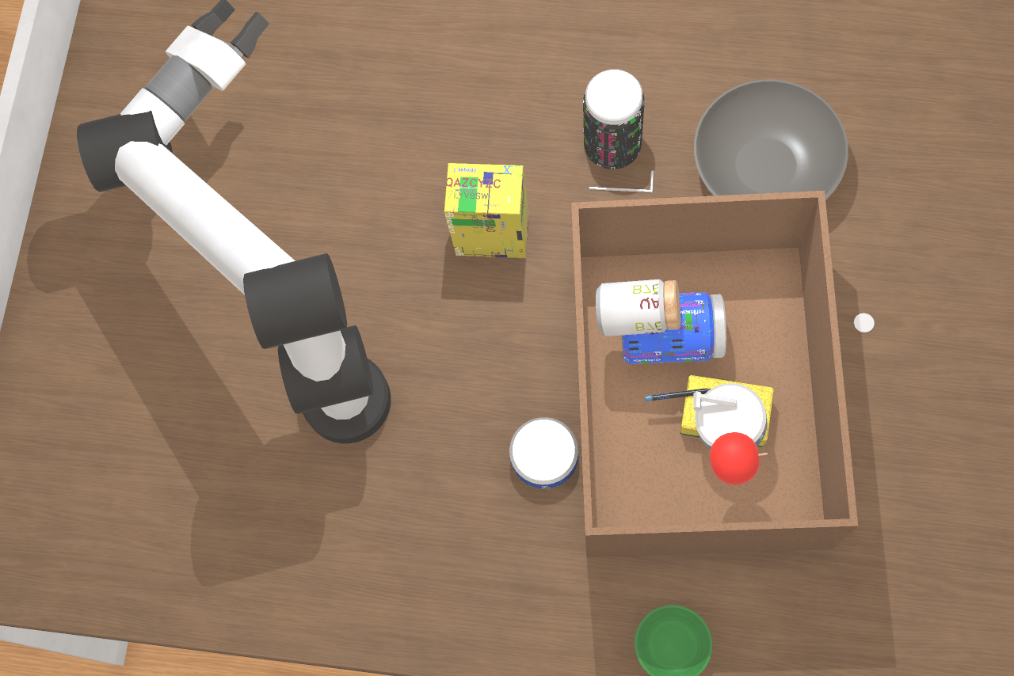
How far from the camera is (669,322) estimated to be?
1.648 meters

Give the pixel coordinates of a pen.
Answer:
(675, 394)

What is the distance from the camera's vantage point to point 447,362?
1799 millimetres

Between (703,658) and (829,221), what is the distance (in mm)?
589

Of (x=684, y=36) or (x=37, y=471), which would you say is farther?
(x=684, y=36)

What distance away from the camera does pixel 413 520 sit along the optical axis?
174.1 centimetres

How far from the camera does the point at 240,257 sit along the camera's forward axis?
1.541 m

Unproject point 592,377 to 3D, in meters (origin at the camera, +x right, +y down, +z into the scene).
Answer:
(0.108, 0.051, 1.778)

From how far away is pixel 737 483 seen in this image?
63.64 inches

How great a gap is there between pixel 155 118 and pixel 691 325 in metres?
0.699

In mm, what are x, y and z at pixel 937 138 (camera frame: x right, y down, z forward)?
(570, -265, 1849)

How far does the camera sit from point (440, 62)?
1.928m

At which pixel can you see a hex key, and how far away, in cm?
(710,400), 166.3 cm

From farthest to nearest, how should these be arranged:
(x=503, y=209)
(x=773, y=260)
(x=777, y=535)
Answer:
(x=773, y=260), (x=503, y=209), (x=777, y=535)

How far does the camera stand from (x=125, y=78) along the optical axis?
1.950m

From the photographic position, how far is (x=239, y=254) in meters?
1.543

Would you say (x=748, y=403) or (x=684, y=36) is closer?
(x=748, y=403)

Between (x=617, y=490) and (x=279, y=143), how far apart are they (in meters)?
0.661

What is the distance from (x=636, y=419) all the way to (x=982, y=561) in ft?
1.474
